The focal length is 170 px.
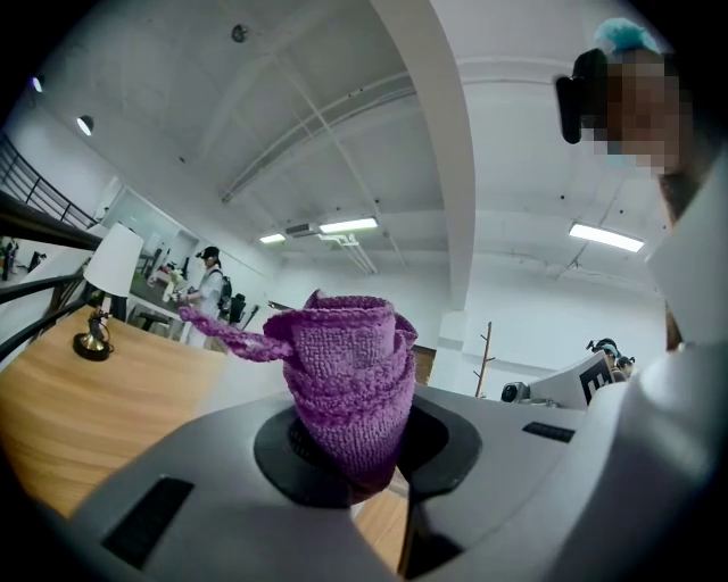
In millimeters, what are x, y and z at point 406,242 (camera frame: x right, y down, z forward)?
(921, -1041, 3423)

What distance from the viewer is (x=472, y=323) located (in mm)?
2734

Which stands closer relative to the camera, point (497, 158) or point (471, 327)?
point (497, 158)

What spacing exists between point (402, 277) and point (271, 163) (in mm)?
3504

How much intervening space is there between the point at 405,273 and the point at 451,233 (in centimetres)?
248.3

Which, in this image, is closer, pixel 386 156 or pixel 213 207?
pixel 386 156

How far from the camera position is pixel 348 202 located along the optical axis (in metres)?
3.129

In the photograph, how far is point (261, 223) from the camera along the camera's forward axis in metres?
4.968

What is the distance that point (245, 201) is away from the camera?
406.7cm

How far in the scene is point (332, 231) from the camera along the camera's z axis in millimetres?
3153

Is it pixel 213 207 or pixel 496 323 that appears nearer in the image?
pixel 496 323

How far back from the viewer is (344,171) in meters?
2.497

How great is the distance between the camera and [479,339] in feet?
8.500

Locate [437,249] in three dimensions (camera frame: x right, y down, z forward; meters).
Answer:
(1.456, -0.840, 3.120)

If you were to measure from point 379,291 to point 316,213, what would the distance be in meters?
2.358

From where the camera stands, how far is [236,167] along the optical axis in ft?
9.554

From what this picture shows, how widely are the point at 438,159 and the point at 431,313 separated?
286.5 cm
